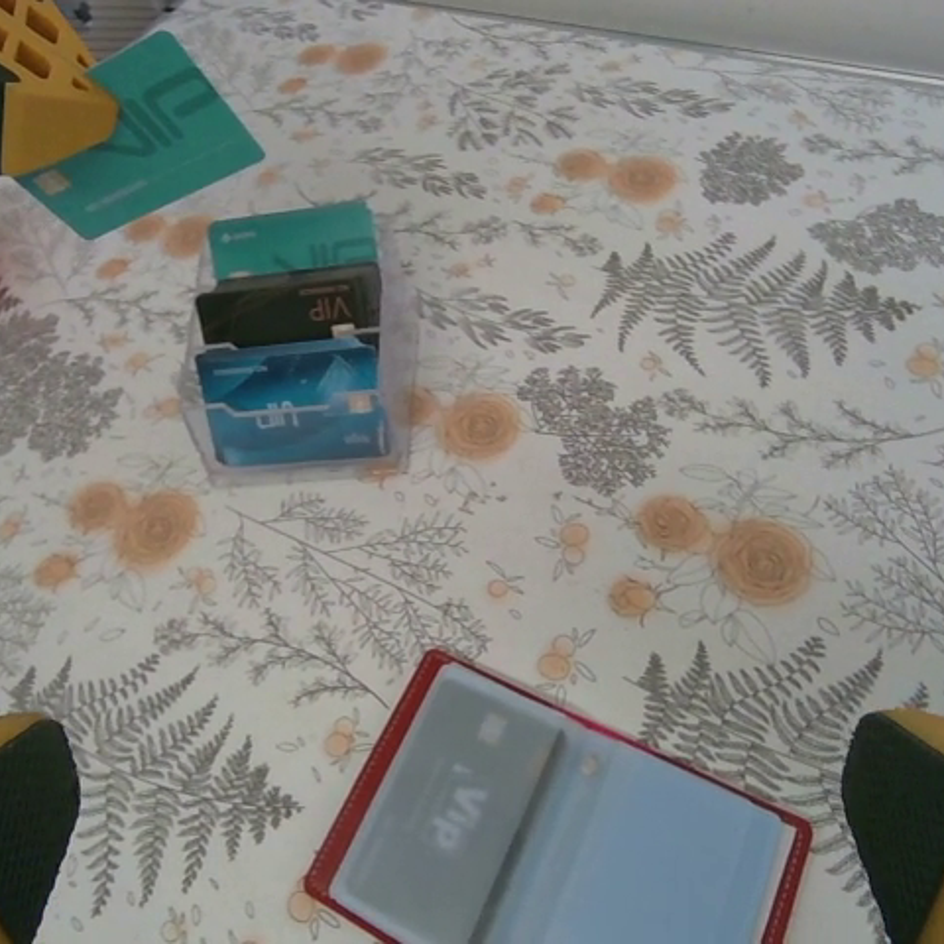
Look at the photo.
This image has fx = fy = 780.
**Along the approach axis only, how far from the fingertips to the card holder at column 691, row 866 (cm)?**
approx. 11.1cm

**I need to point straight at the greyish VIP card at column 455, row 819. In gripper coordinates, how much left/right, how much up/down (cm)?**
left 0.1cm, down 17.4cm

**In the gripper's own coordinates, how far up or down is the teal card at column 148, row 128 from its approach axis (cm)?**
up 6.0cm

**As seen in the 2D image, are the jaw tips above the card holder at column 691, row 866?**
yes

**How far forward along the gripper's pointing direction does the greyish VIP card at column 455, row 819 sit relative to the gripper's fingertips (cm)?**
approx. 13.3cm

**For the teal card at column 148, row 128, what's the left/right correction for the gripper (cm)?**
left 10.7cm

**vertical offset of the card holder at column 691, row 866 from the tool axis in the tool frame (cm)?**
down 17.1cm

